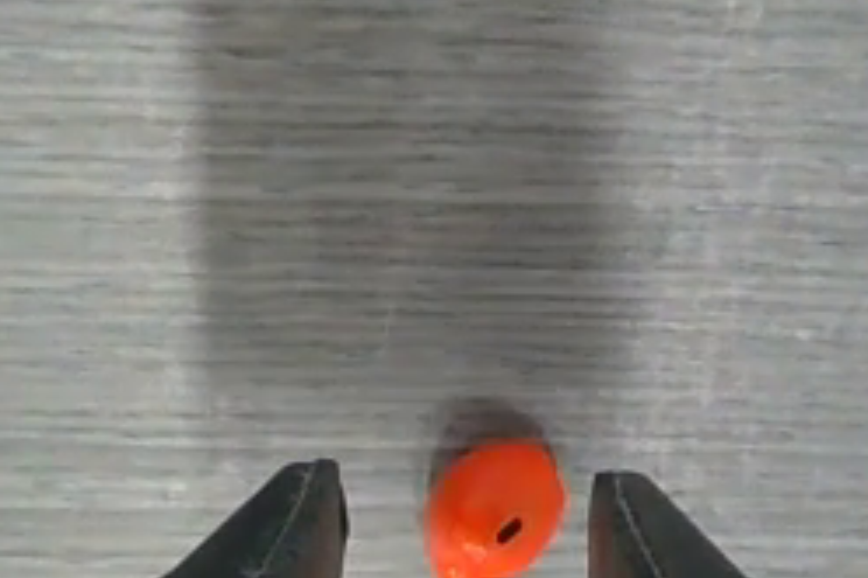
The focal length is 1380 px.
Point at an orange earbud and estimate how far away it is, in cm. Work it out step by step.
Pixel: (495, 502)
Endpoints: (427, 534), (531, 563)
Apparent span = √((531 - 427)² + (563 - 534)²) = 108 px
Real span ≈ 1.3 cm
Depth = focal length · real span / apparent span = 1380 · 1.3 / 108 = 16.6 cm
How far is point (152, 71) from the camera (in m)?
0.147
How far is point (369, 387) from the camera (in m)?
0.163
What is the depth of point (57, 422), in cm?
16.3
